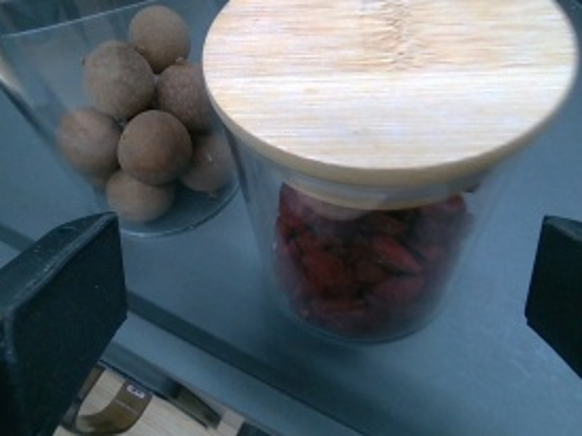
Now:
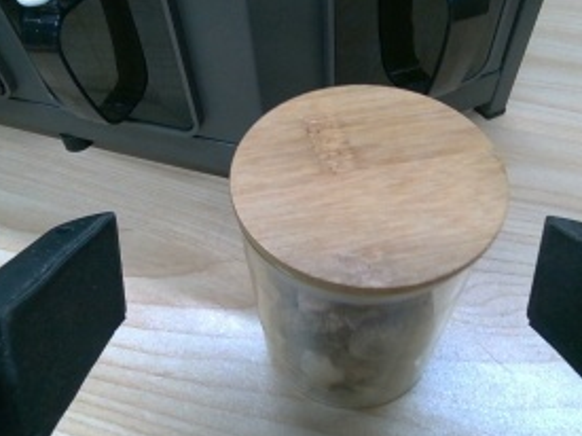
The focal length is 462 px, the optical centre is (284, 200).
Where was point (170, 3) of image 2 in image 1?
out of view
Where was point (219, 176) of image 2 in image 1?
out of view
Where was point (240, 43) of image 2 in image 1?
out of view
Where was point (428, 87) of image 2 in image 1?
out of view
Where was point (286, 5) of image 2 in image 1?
out of view
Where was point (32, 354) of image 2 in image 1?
on the gripper
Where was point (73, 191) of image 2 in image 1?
out of view
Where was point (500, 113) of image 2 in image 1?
out of view
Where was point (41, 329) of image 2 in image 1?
on the gripper
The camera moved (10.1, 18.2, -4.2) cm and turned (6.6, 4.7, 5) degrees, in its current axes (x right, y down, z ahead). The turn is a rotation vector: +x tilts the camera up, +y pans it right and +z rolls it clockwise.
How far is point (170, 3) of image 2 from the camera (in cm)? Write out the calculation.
Match in image 1: out of view, so can't triangulate
Depth ≈ 15.6 cm
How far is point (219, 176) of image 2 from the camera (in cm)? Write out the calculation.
Match in image 1: out of view, so can't triangulate
Depth ≈ 23.7 cm
